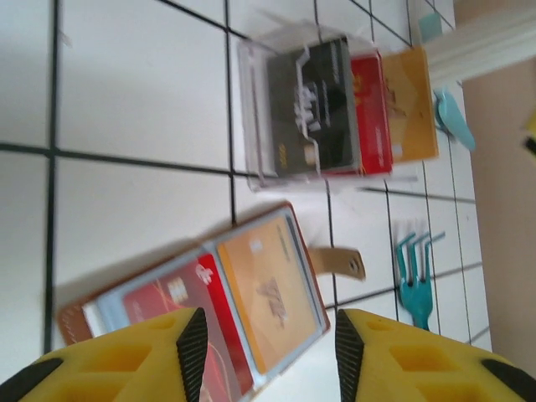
> Would a block dropped immediately to the image-left of the black VIP card at (319,106) crowd the space between the black VIP card at (319,106) and the red card at (193,285)?
yes
> If this photo were flipped upside down, would the black VIP card at (319,106) appear above the orange-gold card at (263,259)?
no
> To carry something from the black VIP card at (319,106) over to the red card at (193,285), which direction in the camera image does the arm travel, right or left?
left
> If y coordinates were measured upward from the bottom edge of the photo, which of the red card at (193,285) or the black VIP card at (319,106) would have the smaller y?
the red card
